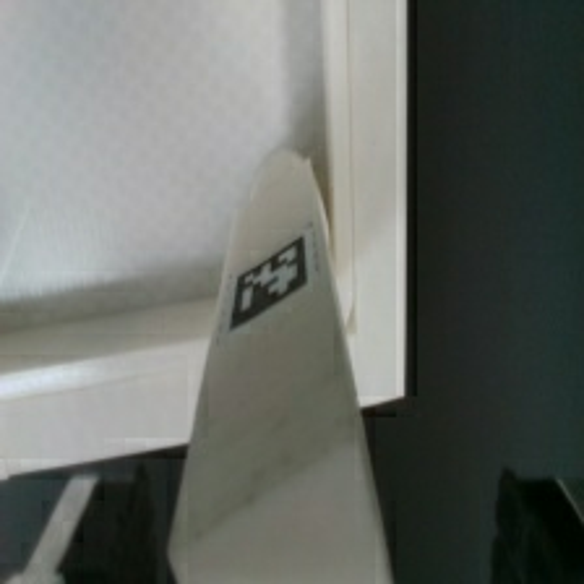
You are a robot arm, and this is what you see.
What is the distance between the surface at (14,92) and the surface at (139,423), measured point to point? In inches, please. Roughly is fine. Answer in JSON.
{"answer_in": 4}
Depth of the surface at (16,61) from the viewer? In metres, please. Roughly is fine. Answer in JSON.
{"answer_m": 0.17}
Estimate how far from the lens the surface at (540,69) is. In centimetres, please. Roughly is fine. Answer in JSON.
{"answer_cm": 18}
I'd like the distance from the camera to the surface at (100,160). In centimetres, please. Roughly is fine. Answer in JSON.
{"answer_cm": 18}
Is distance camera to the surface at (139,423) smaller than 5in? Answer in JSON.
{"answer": false}
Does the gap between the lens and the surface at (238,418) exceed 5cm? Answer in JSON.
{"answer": true}
